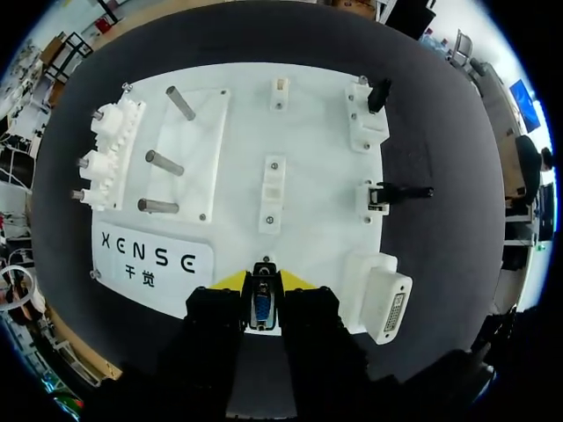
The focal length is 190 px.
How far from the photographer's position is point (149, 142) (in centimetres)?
14.3

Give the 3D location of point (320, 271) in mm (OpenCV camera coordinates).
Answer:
(39, 52, 137)

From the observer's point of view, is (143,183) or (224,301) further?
(143,183)

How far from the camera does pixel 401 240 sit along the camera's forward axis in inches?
5.69

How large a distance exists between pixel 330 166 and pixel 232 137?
8.2 centimetres

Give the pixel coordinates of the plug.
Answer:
(262, 309)

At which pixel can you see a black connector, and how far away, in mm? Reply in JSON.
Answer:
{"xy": [378, 92], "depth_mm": 102}

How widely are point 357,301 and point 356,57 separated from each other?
0.263 m

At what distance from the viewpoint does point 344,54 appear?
15.9 centimetres

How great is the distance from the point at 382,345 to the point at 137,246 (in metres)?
0.276

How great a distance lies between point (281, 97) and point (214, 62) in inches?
4.12

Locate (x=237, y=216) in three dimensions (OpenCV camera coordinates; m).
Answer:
(-0.026, 0.008, 0.139)

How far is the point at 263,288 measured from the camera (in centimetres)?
9.8

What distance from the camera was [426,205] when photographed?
5.77 inches

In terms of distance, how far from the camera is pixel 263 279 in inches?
3.96

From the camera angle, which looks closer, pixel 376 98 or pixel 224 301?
pixel 224 301

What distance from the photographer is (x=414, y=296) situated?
14.0 centimetres

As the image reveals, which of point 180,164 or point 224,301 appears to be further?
point 180,164

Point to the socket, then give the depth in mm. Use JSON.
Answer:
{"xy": [387, 303], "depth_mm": 79}

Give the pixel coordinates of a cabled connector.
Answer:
(400, 190)

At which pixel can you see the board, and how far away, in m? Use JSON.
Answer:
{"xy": [317, 158], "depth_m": 0.142}

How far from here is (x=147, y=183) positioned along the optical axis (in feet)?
0.459
